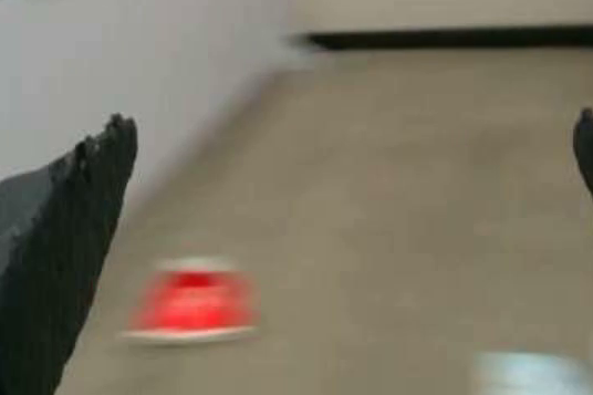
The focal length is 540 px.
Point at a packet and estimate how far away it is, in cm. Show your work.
Position in the image: (194, 301)
Endpoints: (141, 299), (253, 299)
Span in the image = 253 - 141 = 112 px
True span: about 18.5 cm
Depth = focal length * true span / span in the image = 540 * 18.5 / 112 = 89.2 cm
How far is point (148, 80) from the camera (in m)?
1.25
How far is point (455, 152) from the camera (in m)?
1.17
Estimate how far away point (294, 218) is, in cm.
107.9
